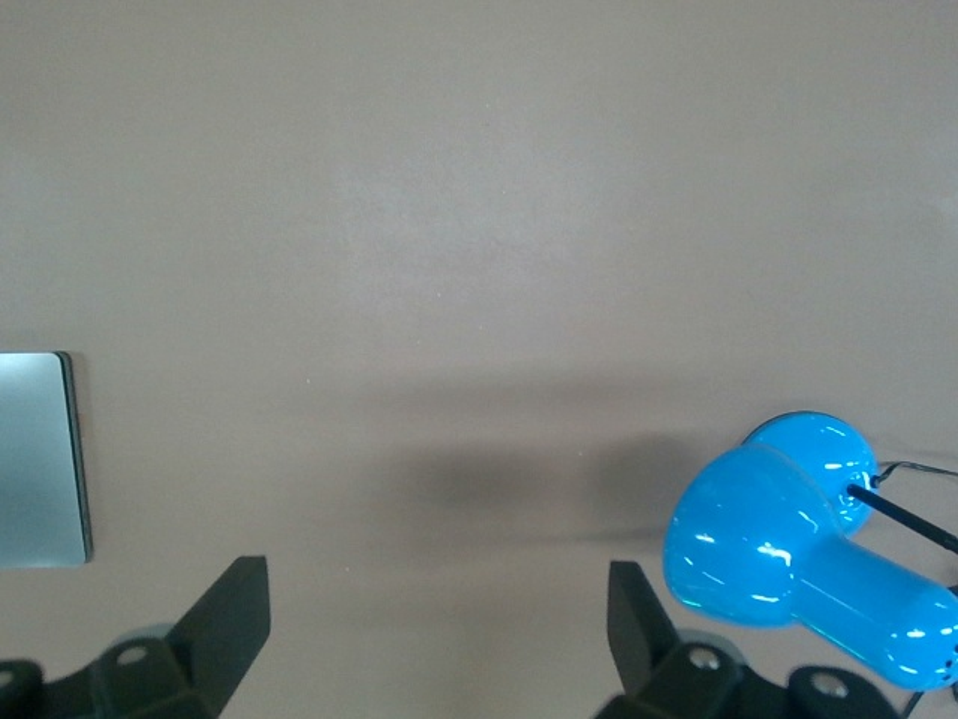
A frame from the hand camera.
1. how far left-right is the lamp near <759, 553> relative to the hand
right: 6.4 inches
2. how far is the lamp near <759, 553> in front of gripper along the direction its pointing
5.6 inches
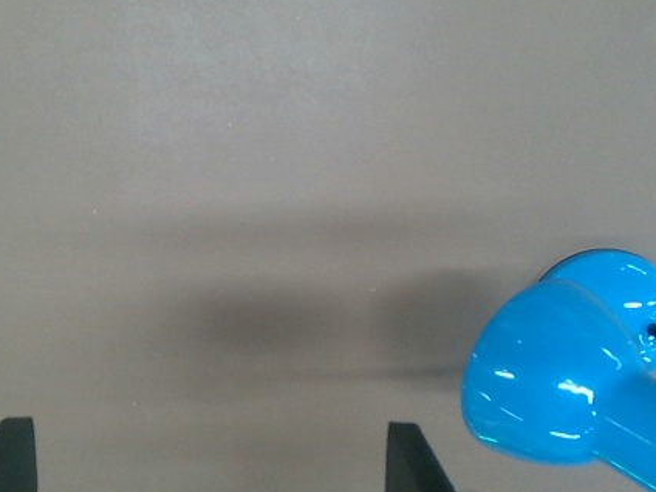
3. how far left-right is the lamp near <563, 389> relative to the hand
right: 7.0 inches
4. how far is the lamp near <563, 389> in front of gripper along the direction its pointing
5.8 inches
